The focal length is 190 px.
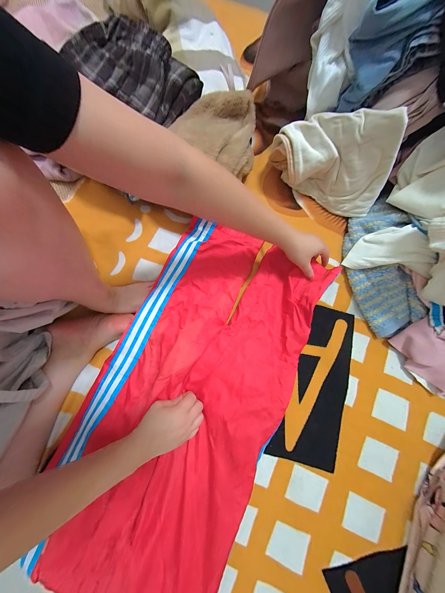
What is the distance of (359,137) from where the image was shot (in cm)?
35.7

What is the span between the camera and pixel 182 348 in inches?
15.39

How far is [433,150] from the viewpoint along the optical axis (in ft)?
1.189

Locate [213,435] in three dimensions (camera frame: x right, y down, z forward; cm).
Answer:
(-1.7, 26.4, 35.5)

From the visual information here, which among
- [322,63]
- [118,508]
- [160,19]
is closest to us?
[118,508]

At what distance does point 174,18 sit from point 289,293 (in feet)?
2.544

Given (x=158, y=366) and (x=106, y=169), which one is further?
(x=158, y=366)

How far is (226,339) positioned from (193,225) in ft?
0.880

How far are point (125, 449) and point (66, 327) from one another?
27.8 cm

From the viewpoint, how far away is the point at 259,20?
1.727 feet

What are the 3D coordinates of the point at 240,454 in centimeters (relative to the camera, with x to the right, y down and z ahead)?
(3.2, 28.3, 33.6)

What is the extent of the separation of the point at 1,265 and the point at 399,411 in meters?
0.646

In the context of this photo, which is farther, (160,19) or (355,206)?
(160,19)

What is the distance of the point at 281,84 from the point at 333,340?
0.652 metres

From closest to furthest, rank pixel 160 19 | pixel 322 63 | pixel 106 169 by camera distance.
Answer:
1. pixel 106 169
2. pixel 322 63
3. pixel 160 19

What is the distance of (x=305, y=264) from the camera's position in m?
0.371

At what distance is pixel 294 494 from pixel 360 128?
0.708 meters

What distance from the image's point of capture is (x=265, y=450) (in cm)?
36.8

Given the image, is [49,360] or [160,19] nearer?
[49,360]

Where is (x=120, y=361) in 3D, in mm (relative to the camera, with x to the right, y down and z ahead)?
(-213, 136, 391)

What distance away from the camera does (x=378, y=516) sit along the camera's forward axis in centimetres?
34.3

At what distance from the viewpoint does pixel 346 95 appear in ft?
1.197

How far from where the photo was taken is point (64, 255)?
0.747ft
